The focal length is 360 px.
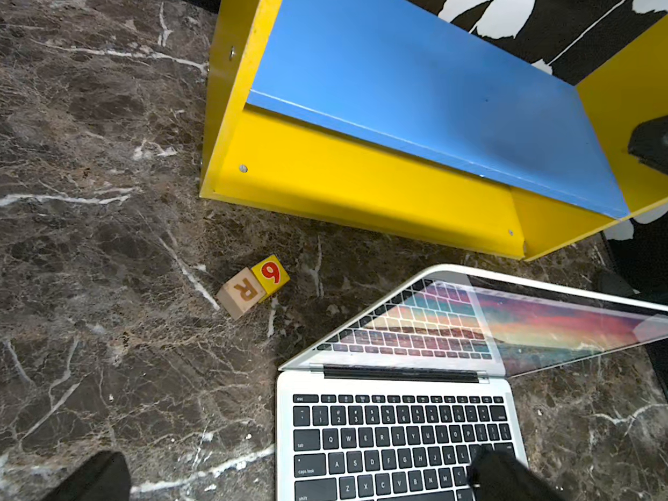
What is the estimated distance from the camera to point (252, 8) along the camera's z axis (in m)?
0.223

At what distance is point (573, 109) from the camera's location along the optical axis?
533 millimetres

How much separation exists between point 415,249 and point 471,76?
0.196 m

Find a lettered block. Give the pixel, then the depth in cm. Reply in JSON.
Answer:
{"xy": [251, 287], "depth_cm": 32.1}

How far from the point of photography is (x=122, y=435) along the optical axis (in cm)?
25.5

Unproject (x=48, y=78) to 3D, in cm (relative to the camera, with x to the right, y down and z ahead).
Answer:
(-27.9, -15.6, 33.1)

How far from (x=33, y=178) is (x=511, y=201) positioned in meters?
0.637

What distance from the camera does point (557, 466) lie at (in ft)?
1.510

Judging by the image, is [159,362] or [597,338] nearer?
[159,362]

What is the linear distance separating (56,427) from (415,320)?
26.0cm

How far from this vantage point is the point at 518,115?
44.4cm

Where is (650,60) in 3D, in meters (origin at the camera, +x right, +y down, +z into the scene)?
(0.383, -0.216, 0.490)

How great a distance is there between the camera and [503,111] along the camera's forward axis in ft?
1.420

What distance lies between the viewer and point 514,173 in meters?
0.391

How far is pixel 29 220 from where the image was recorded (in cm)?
27.7

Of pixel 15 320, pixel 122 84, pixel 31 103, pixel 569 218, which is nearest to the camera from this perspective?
pixel 15 320

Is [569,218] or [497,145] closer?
[497,145]

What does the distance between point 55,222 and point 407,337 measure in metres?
0.301
